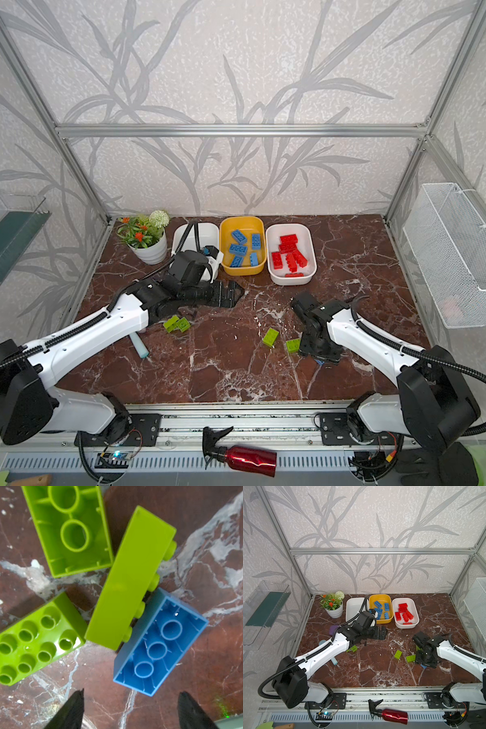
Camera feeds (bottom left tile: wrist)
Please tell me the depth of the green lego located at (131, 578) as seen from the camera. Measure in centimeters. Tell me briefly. Depth: 7.3cm.
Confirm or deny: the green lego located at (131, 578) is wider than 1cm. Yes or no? Yes
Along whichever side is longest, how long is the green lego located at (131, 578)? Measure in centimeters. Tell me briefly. I make the green lego located at (131, 578) about 6.3cm.
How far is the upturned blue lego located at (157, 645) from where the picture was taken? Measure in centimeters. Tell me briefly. The upturned blue lego located at (157, 645) sits about 10.4cm away.
